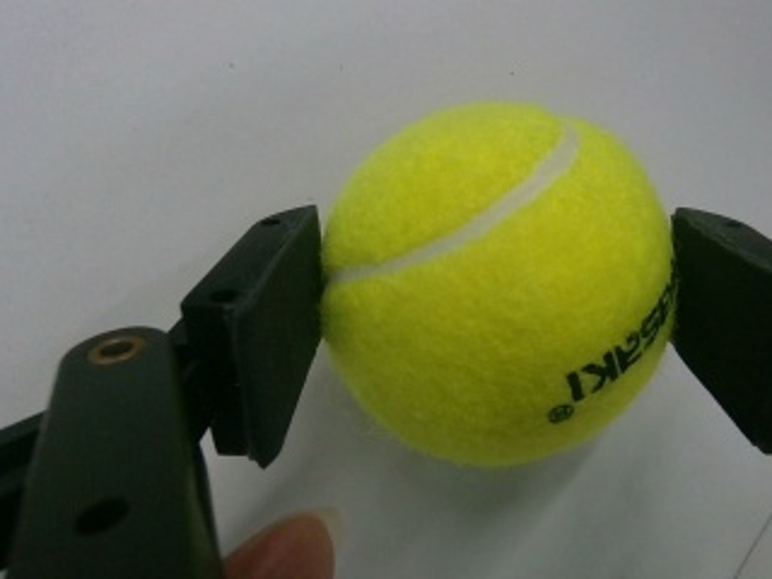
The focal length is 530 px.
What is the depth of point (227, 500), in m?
0.107
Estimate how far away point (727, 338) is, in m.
0.086
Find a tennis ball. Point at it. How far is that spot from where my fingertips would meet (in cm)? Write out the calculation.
Where the fingertips would meet: pixel (483, 266), depth ≈ 10.8 cm
Tennis ball: pixel (498, 254), depth ≈ 6.9 cm
Forward = object depth - fingertip depth = 6.9 - 10.8 = -3.9 cm
Right of the fingertips ≈ 0.0 cm
Down from the fingertips ≈ 0.0 cm
Total distance = sqrt(forward^2 + right^2 + down^2) = sqrt((-3.9)^2 + 0.0^2 + 0.0^2) = 3.9 cm
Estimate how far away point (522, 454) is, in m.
0.080
